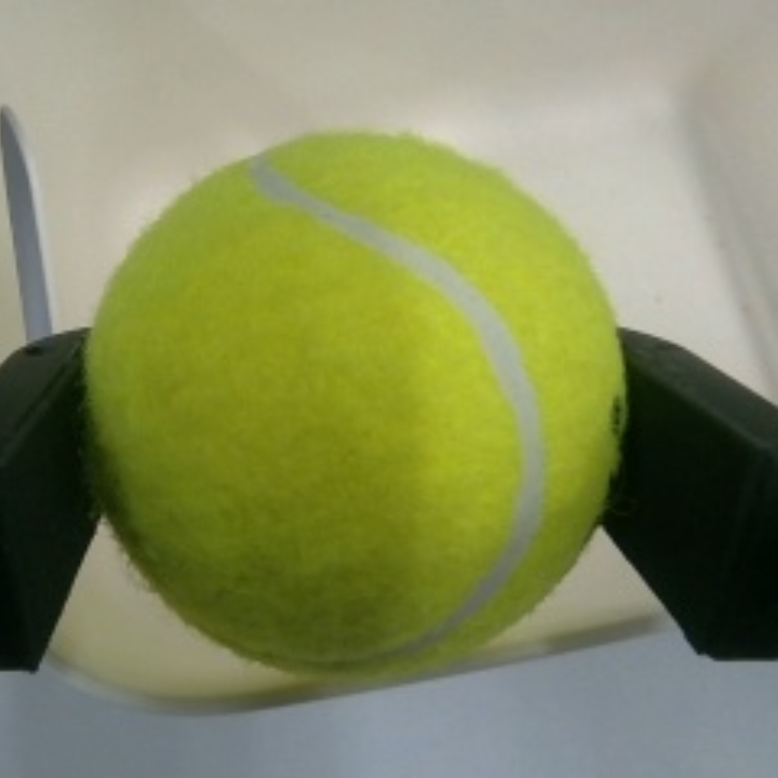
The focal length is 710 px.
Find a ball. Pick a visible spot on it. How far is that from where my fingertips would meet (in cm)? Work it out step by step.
Where the fingertips would meet: at (346, 429), depth ≈ 11.2 cm
Ball: at (354, 380), depth ≈ 6.9 cm
Forward = object depth − fingertip depth = 6.9 − 11.2 = -4.3 cm
Right of the fingertips ≈ -0.2 cm
Down from the fingertips ≈ -0.7 cm
Total distance = √(forward² + right² + down²) = √((-4.3)² + (-0.2)² + (-0.7)²) = 4.4 cm
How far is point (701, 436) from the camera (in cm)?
7.7
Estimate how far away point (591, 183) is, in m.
0.270
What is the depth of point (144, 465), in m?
0.077
